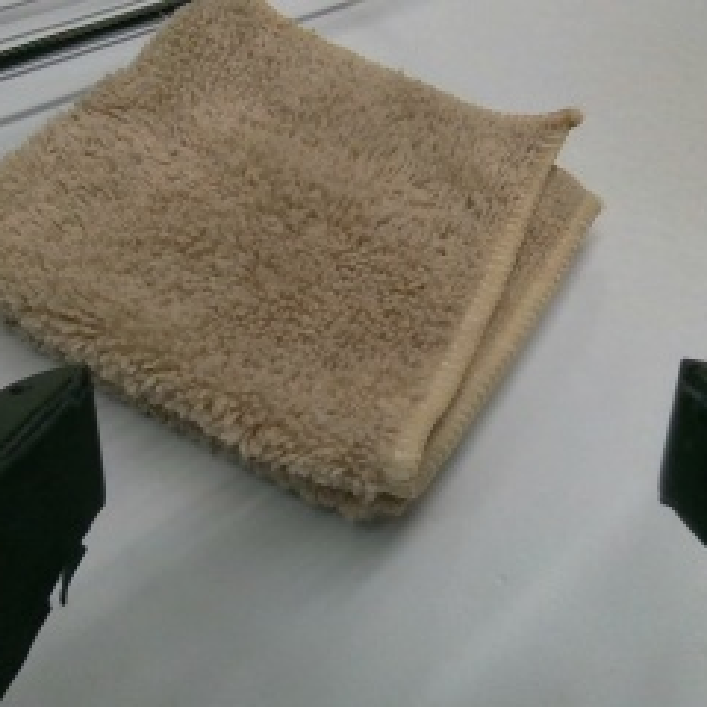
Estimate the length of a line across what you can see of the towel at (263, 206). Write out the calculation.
Actual size ~ 13.0 cm
Endpoints: (76, 102), (519, 349)
Apparent size = sqrt((519 - 76)**2 + (349 - 102)**2) = 507 px
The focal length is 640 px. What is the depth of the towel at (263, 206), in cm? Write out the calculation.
Distance from the camera = focal length * actual size / apparent size = 640 * 13.0 / 507 = 16.4 cm
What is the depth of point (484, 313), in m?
0.146
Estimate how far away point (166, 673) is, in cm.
11.5
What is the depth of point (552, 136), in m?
0.173
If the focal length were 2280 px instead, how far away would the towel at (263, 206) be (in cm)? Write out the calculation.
Distance from the camera = focal length * actual size / apparent size = 2280 * 13.0 / 507 = 58.5 cm
